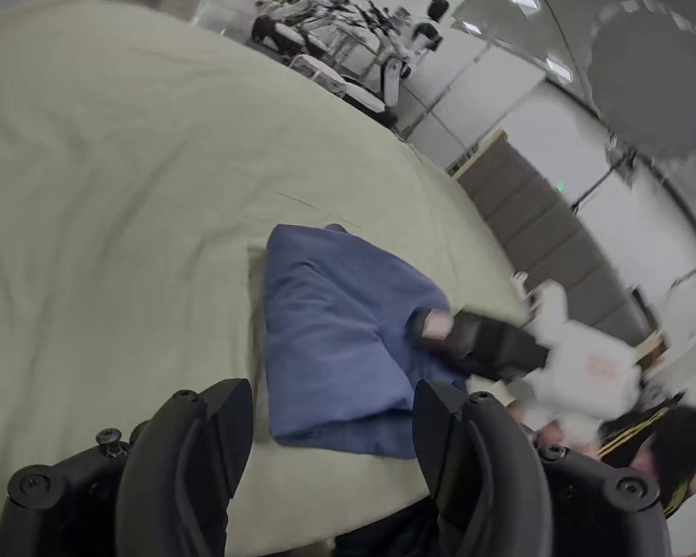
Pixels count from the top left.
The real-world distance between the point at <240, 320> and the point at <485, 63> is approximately 3867 millimetres.
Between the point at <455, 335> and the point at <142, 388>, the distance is 235 millimetres.
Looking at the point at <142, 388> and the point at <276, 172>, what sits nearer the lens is the point at <142, 388>.
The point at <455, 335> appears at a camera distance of 230 millimetres.
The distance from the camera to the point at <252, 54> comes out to 678 millimetres.
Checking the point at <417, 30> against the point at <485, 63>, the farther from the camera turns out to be the point at <485, 63>.
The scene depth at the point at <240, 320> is 213 millimetres.
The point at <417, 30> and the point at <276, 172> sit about 2585 millimetres from each other.
